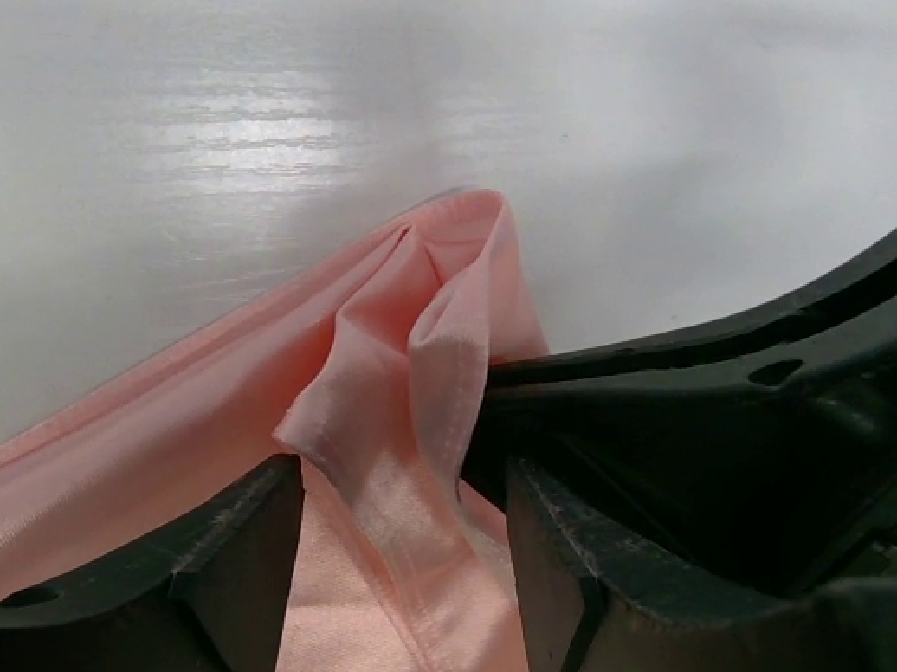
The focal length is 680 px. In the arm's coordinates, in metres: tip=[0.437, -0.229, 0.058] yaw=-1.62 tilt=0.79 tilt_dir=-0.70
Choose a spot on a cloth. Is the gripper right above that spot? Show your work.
Cloth: at (352, 369)
Going straight down, the gripper lands at: (368, 443)
Offset right in the image ≈ -0.003 m
Offset up in the image ≈ 0.019 m
Image right, in the arm's axes = (cos(yaw), sin(yaw)) = (cos(-1.62), sin(-1.62)) = (-0.049, -0.999)
Image up, in the arm's axes = (-sin(yaw), cos(yaw)) = (0.999, -0.049)
Move = offset right × image right + offset up × image up = -0.003 × (-0.049, -0.999) + 0.019 × (0.999, -0.049) = (0.019, 0.002) m
New position = tip + move = (0.437, -0.229) + (0.019, 0.002) = (0.456, -0.227) m
Distance to move = √(0.019² + 0.002²) = 0.019 m
Lined up (within 0.02 m)? 0.019 < 0.02, so yes
